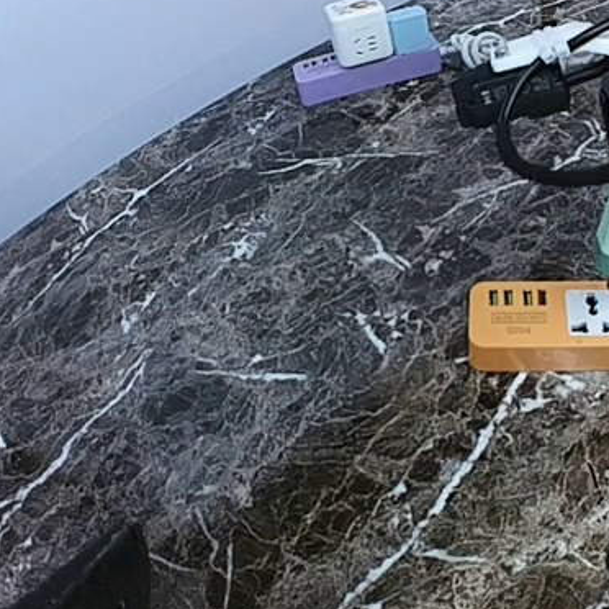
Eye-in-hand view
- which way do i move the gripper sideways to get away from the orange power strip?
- left
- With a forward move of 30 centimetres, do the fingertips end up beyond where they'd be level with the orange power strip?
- yes
